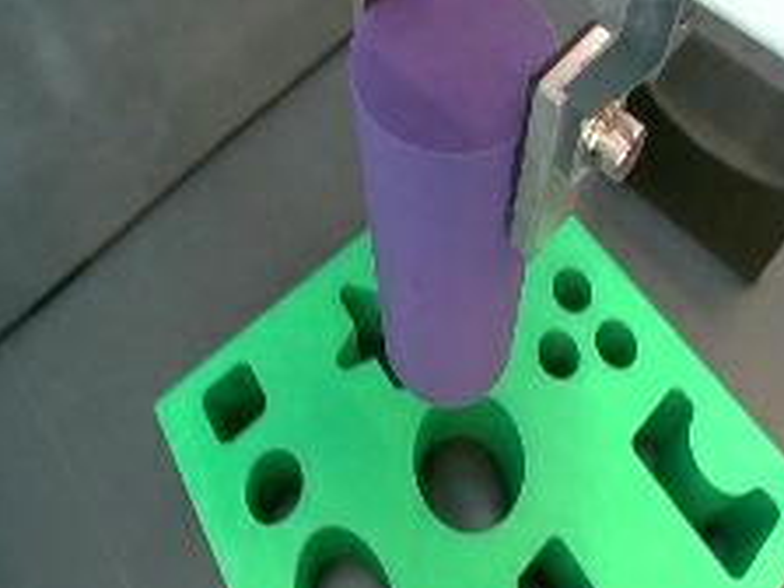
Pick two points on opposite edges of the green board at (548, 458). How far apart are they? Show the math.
Actual size ≈ 28.9 cm
Edge pixels: (176, 458), (782, 458)
Apparent size = 782 − 176 = 606 px
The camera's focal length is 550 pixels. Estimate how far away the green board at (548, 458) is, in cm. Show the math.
Distance from the camera = focal length × actual size ÷ apparent size = 550 × 28.9 ÷ 606 = 26.2 cm
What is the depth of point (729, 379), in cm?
33.2
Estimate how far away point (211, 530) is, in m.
0.243
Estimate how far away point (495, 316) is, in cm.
17.1
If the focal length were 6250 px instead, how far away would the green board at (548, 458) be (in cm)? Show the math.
Distance from the camera = focal length × actual size ÷ apparent size = 6250 × 28.9 ÷ 606 = 298.1 cm
